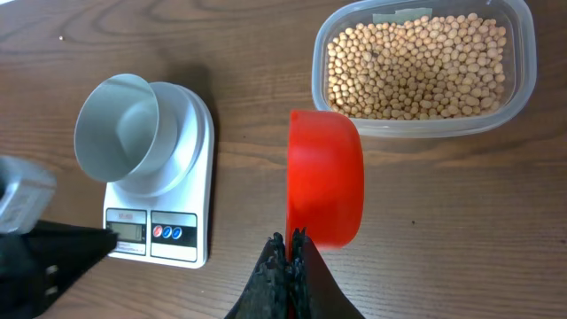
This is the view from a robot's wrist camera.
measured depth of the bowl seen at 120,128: 35.7 cm.
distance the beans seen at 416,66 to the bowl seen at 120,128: 34.0 cm.
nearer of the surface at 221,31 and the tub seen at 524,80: The tub seen at 524,80.
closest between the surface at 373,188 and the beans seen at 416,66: The beans seen at 416,66.
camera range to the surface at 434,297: 25.5 cm.
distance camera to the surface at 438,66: 24.1 cm.
